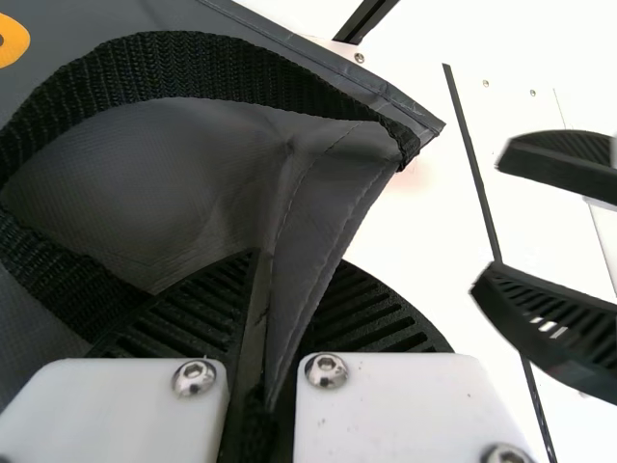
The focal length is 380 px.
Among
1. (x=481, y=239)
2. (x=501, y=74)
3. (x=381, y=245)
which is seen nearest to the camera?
(x=381, y=245)

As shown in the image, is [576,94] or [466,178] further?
[576,94]

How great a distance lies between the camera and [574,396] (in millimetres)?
519

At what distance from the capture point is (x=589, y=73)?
0.666m

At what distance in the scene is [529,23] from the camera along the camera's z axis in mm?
495

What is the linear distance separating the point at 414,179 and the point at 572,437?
40.6 cm

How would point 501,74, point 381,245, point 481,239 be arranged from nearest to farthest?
point 381,245
point 481,239
point 501,74

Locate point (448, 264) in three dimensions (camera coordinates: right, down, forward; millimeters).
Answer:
(171, 48, 459)

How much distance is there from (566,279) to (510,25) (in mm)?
382

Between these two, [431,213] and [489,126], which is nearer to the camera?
[431,213]

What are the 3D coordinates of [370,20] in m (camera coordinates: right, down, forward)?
(0.072, -0.237, 0.432)

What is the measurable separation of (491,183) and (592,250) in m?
0.264

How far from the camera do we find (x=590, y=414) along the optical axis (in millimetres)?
527

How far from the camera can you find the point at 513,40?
530 millimetres

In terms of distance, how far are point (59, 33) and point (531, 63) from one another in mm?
647

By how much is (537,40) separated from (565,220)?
0.945 ft

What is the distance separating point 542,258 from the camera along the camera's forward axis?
0.560 m

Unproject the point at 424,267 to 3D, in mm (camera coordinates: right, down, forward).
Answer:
(135, 49, 438)

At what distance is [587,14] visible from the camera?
0.500 m

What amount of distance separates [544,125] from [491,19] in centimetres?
27.5

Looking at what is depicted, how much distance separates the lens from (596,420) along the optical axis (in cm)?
53.1

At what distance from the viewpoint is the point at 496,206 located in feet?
1.750
